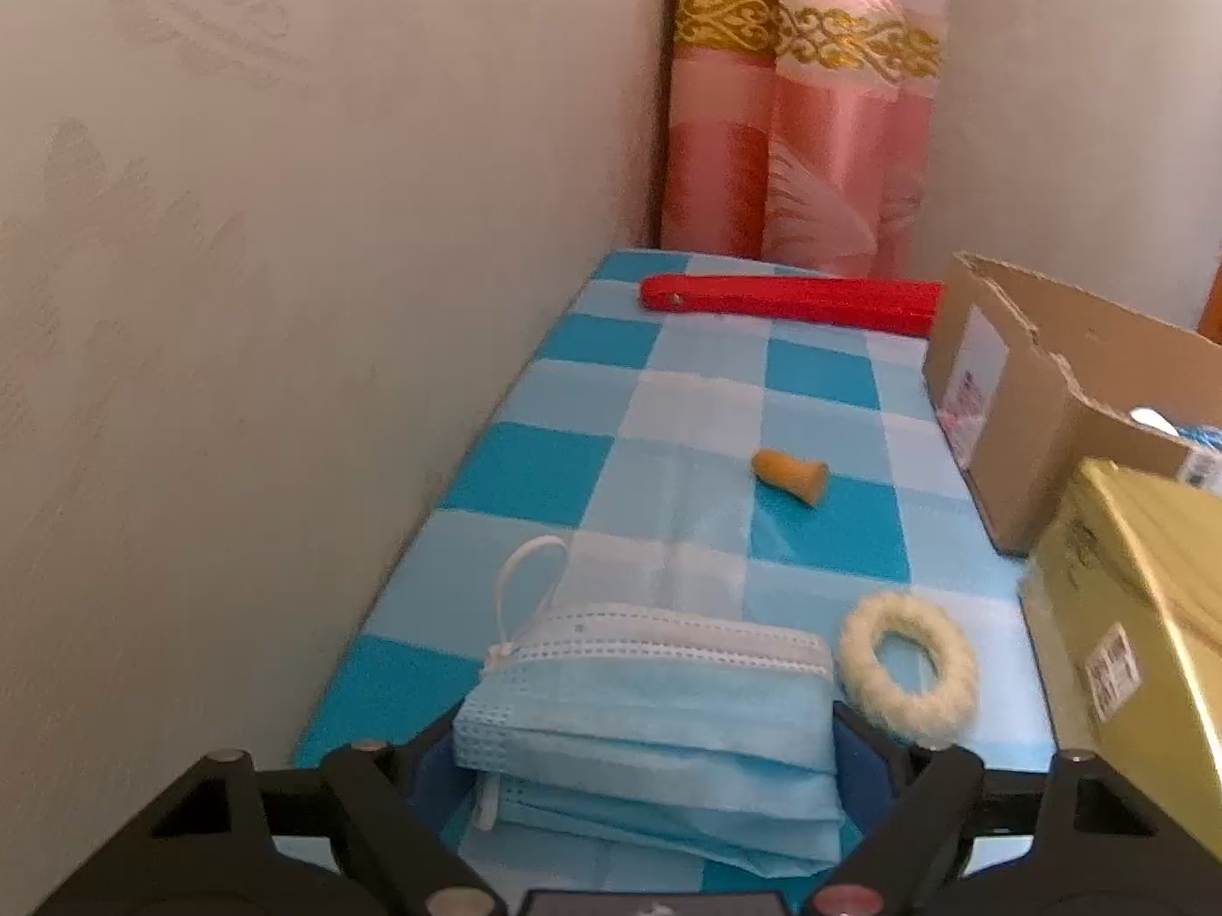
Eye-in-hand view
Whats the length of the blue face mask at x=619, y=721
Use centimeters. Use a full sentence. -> Measured end to end, the blue face mask at x=619, y=721 is approximately 7.0cm.
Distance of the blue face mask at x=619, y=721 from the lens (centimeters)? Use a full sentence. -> The blue face mask at x=619, y=721 sits 11.8cm from the camera.
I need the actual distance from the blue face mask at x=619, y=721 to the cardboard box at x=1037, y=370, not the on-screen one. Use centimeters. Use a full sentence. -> The blue face mask at x=619, y=721 and the cardboard box at x=1037, y=370 are 17.6cm apart.
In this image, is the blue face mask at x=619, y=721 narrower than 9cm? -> Yes.
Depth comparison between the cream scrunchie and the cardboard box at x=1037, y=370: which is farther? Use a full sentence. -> Between the cream scrunchie and the cardboard box at x=1037, y=370, the one lying at greater depth is the cardboard box.
